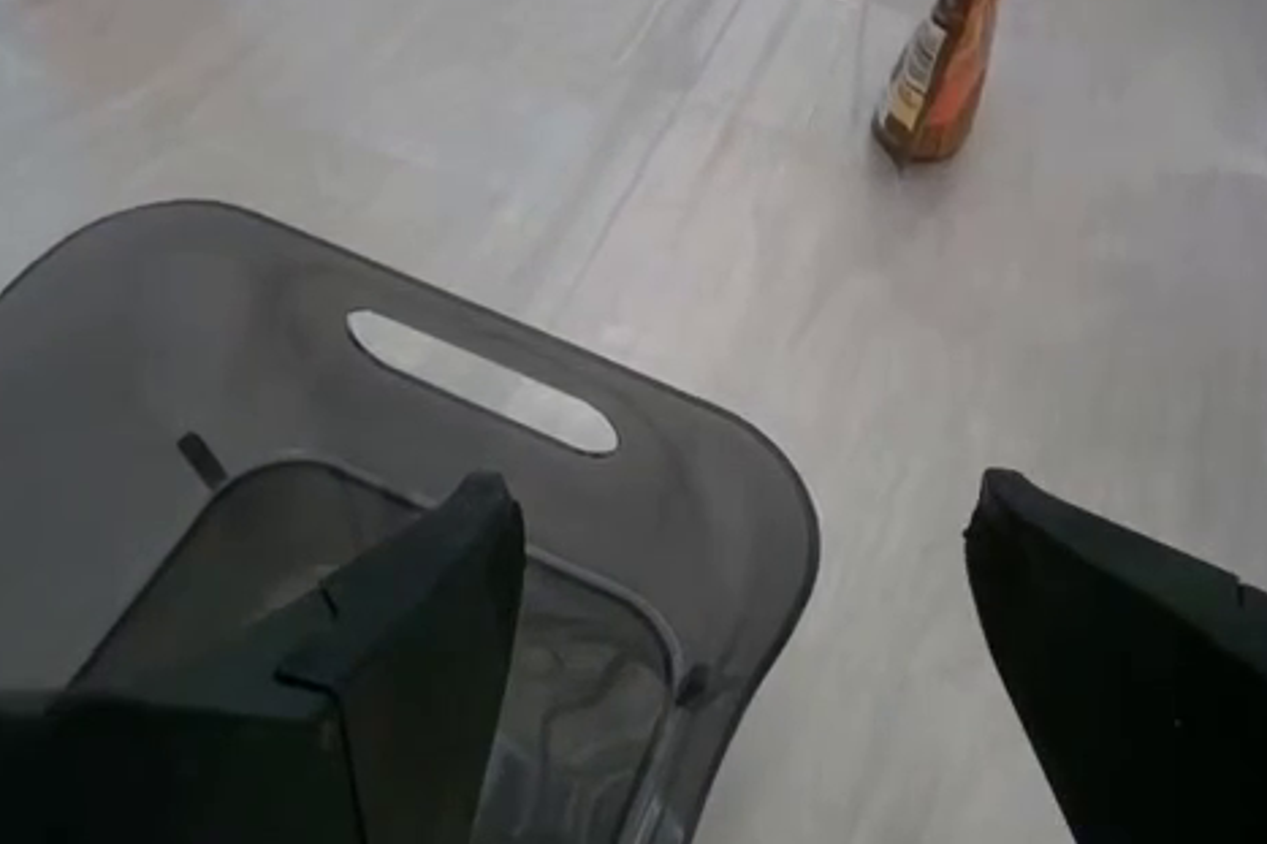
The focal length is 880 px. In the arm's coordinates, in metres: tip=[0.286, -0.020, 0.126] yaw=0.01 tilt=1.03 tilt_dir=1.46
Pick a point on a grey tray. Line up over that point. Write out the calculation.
Grey tray: pixel (193, 413)
Going straight down, the gripper lands at: (618, 756)
Offset right in the image ~ -0.098 m
Offset up in the image ~ 0.055 m
Image right, in the arm's axes = (cos(yaw), sin(yaw)) = (cos(0.01), sin(0.01)) = (1.000, 0.010)
Image up, in the arm's axes = (-sin(yaw), cos(yaw)) = (-0.010, 1.000)
Move = offset right * image right + offset up * image up = -0.098 * (1.000, 0.010) + 0.055 * (-0.010, 1.000) = (-0.099, 0.054) m
Goal = tip + move = (0.286, -0.020) + (-0.099, 0.054) = (0.187, 0.034) m
Distance to move = sqrt((-0.099)**2 + 0.054**2) = 0.113 m
Lined up before the move (within 0.02 m)? 0.113 >= 0.02, so no
